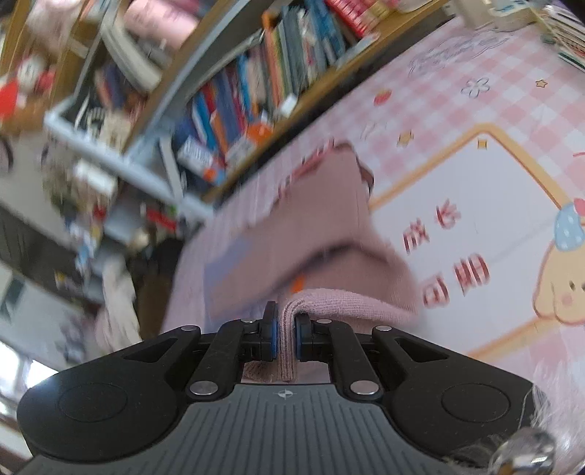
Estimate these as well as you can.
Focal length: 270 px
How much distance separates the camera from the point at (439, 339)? 175 millimetres
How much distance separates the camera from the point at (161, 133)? 824 millimetres
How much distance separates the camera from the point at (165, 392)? 51 millimetres
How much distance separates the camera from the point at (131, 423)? 40 millimetres
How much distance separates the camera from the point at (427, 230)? 228 millimetres
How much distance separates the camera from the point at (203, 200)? 768 millimetres
